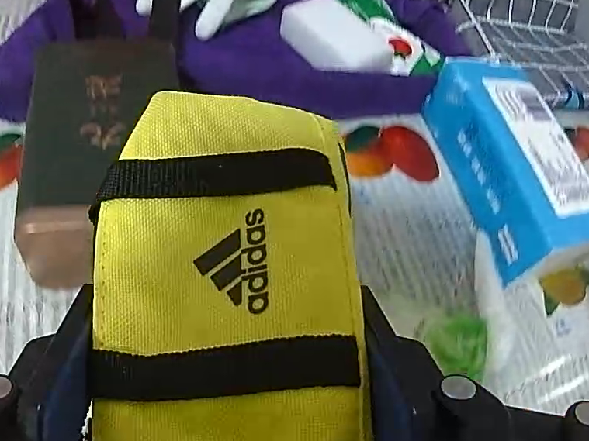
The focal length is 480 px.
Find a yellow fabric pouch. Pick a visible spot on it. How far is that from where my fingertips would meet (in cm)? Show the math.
Where the fingertips would meet: pixel (224, 298), depth ≈ 13.1 cm
Yellow fabric pouch: pixel (230, 413), depth ≈ 8.8 cm
Forward = object depth − fingertip depth = 8.8 − 13.1 = -4.3 cm
Right of the fingertips ≈ 0.1 cm
Down from the fingertips ≈ 1.4 cm
Distance = √(forward² + right² + down²) = √((-4.3)² + 0.1² + 1.4²) = 4.5 cm
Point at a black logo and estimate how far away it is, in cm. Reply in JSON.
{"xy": [234, 263], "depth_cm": 10.2}
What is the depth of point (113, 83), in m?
0.23
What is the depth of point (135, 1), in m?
0.37
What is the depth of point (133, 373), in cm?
9.2
